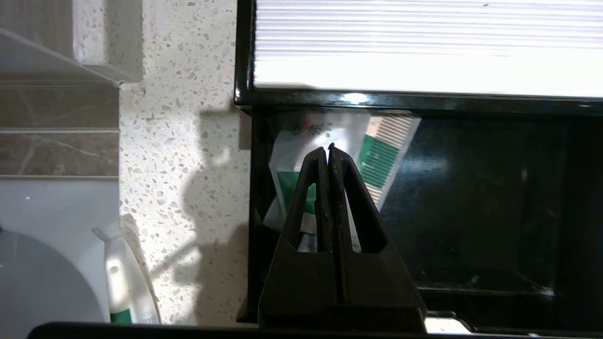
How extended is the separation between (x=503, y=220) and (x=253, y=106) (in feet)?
0.574

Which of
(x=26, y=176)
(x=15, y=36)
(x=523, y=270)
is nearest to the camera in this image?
(x=15, y=36)

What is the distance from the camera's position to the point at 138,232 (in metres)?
0.220

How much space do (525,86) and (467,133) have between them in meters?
0.051

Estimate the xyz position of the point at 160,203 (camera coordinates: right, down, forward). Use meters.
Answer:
(-0.100, 0.021, 0.219)

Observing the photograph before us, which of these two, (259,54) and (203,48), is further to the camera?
(203,48)

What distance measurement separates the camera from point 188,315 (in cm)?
22.0

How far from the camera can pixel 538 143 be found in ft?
0.643

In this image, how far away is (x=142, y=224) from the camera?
219 mm

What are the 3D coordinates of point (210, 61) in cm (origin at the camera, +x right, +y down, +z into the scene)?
(-6.4, -7.9, 21.6)

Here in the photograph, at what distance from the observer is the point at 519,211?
198mm

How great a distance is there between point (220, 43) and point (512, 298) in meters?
0.262

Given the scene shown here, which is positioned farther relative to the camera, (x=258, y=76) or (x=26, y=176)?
(x=26, y=176)

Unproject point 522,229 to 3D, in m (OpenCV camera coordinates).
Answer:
(0.145, 0.036, 0.199)

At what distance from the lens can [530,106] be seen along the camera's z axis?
152mm

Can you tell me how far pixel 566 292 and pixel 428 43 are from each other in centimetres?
17.7

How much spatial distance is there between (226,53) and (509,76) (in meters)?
0.172

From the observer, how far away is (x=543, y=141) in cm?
19.6

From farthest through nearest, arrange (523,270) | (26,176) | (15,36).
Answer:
(26,176)
(523,270)
(15,36)

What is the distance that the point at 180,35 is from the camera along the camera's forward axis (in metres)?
0.217

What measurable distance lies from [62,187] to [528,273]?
1.902 ft

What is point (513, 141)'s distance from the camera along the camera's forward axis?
0.646 feet

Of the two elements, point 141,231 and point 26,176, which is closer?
point 141,231
